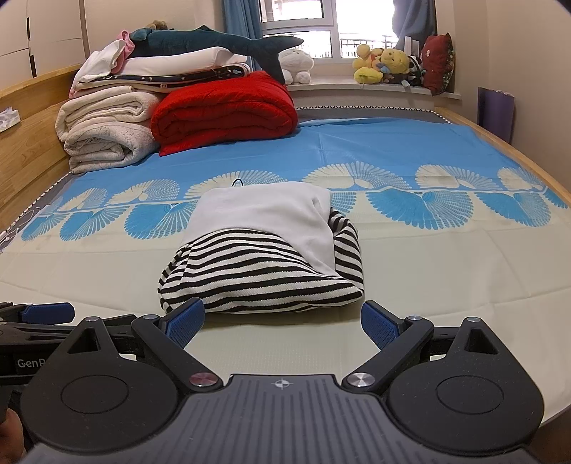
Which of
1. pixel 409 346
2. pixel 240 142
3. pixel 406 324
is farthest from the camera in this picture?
pixel 240 142

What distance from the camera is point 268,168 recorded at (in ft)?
2.463

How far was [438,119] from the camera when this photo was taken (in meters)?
1.096

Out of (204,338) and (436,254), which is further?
(436,254)

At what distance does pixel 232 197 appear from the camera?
17.60 inches

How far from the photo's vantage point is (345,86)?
4.077 ft

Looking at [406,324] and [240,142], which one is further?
[240,142]

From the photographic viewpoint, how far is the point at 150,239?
53.2 centimetres

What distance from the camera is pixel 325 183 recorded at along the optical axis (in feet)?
2.109

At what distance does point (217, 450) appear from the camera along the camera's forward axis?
36 millimetres

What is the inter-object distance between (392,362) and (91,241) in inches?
28.06

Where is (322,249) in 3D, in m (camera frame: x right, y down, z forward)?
(0.057, 0.014, 0.371)

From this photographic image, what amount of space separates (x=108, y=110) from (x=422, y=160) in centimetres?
125.3

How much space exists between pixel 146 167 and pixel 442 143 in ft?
3.687

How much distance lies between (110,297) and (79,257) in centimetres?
21.9

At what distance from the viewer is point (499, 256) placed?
370 mm

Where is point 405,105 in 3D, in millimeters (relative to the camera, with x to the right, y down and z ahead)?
(694, -751, 1257)

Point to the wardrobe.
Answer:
(43,32)
